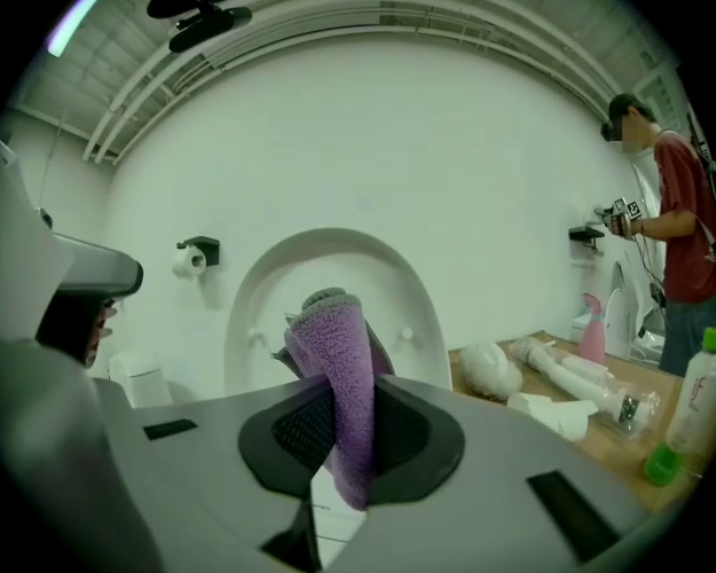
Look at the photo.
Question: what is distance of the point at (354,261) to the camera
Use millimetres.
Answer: 280 mm

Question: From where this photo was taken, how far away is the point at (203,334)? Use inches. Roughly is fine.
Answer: 23 in

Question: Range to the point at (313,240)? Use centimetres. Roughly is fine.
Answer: 27 cm

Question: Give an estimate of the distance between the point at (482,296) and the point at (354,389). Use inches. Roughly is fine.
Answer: 24 in

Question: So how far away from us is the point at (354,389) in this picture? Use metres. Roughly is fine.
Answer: 0.08 m

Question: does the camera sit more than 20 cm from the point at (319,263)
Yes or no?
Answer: yes

